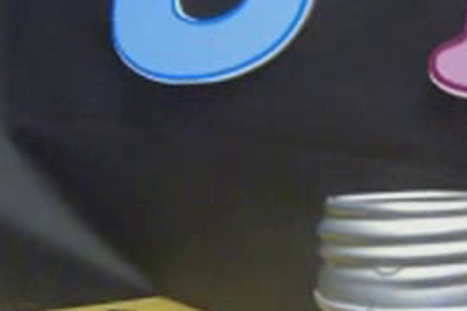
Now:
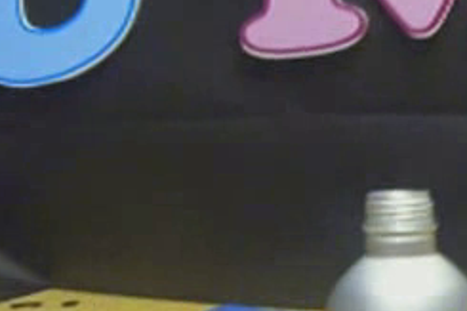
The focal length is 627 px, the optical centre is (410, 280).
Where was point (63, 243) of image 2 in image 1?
[183, 256]
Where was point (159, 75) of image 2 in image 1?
[325, 94]
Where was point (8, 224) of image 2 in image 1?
[129, 225]
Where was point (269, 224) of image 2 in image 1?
hidden
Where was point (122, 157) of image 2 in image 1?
[270, 178]
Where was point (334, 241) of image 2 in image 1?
out of view
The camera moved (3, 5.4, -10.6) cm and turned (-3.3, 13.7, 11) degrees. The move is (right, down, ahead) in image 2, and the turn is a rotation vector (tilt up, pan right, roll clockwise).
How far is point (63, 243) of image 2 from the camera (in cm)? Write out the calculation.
Match in image 1: (183, 256)
Lens distortion: too large to triangulate
Depth ≈ 72.1 cm
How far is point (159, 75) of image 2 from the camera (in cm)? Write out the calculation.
Match in image 1: (325, 94)
Lens distortion: too large to triangulate
Depth ≈ 62.3 cm
